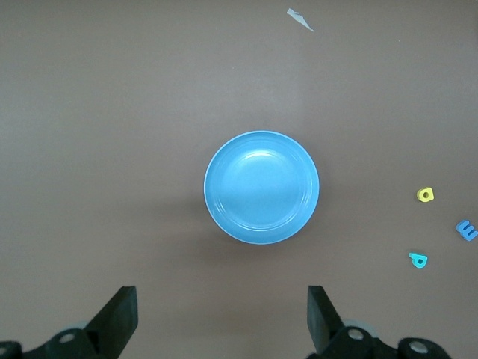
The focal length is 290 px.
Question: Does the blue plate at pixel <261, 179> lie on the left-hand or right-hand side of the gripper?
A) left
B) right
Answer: B

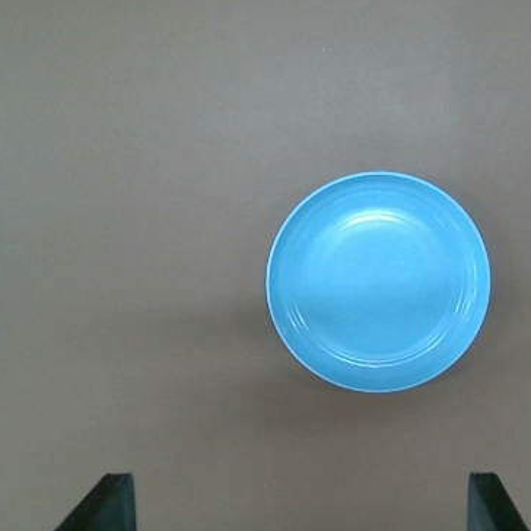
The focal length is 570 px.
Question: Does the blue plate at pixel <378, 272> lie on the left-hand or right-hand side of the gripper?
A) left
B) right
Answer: B

